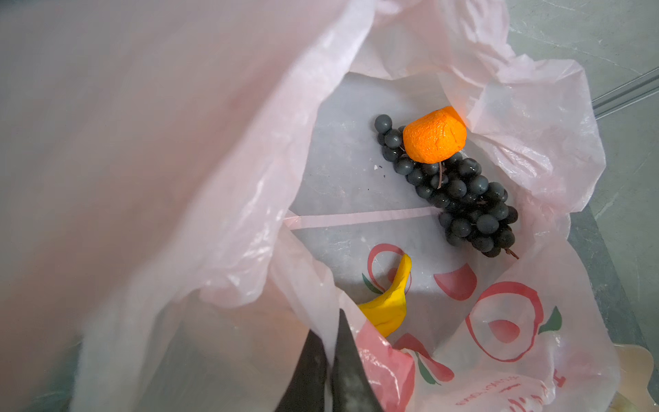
viewer distance to the spot at pixel (x=538, y=326) (inches) ... 6.5
depth at the spot at pixel (x=518, y=228) (inches) ... 9.3
the spot at pixel (x=477, y=29) camera range (inches) ... 5.4
